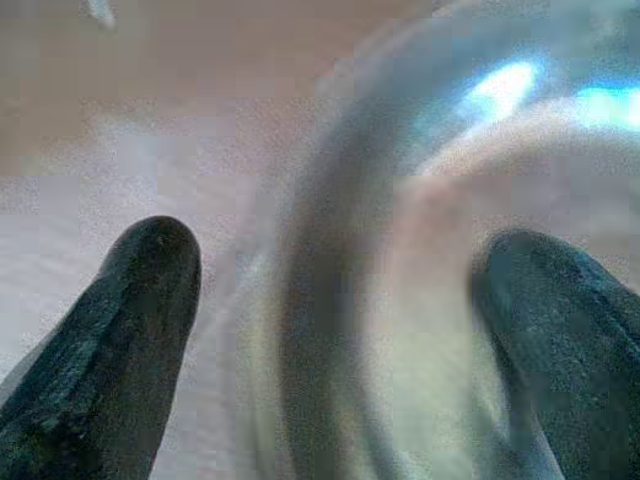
Which is the closer of the two, the bowl at (437, 185) or the spot at (63, 156)?
=> The bowl at (437, 185)
Distance of the spot at (240, 98) from the lens (millimeters)?
=> 167 mm
Give the 3D distance separating the spot at (103, 57) and the bowl at (437, 185). Report lengths in millimeters.
=> 127 mm
Camera-to-spot at (103, 57) range (millimeters)?
=> 171 mm
how far away is the spot at (69, 462) from the camera in this shot
Report lengths in millimeters.
=> 54 mm
Could you estimate how far the spot at (501, 219) is from the camera (millimeters)?
=> 121 mm
